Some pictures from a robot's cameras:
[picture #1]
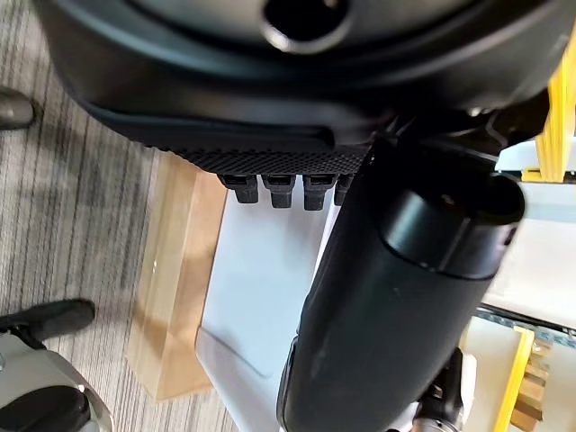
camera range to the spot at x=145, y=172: 0.561 m
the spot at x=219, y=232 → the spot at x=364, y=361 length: 0.467 m
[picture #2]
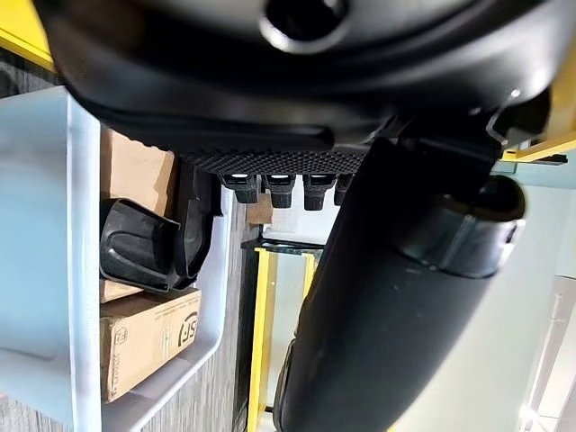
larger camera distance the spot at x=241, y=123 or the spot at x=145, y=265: the spot at x=145, y=265
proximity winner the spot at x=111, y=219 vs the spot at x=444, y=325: the spot at x=444, y=325
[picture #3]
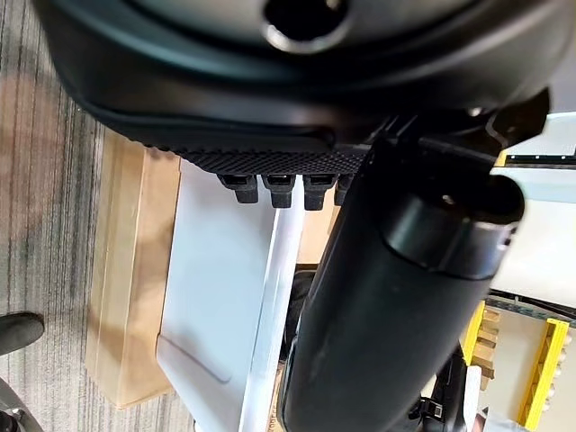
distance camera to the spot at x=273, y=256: 0.311 m
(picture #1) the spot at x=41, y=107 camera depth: 0.444 m
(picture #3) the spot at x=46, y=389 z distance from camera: 0.533 m
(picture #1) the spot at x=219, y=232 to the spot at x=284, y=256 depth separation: 0.149 m
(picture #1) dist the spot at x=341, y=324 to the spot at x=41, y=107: 0.620 m
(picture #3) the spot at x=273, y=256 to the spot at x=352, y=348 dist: 0.247 m
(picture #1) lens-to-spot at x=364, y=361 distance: 0.066 m
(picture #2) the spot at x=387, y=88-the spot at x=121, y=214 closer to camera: the spot at x=387, y=88
